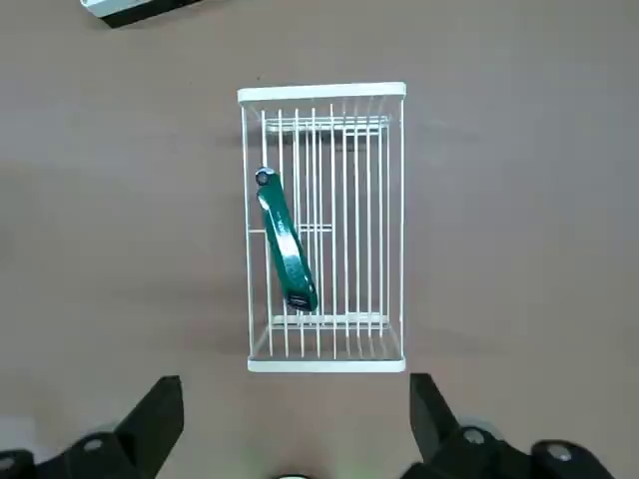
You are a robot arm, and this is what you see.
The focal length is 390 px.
> How far does the slim dark-green utility knife sit to either side of the jaws? Give it in inches.
left: 0.9
> What's the approach-axis offset to the slim dark-green utility knife from the fingertips? Give it in inches.
10.5
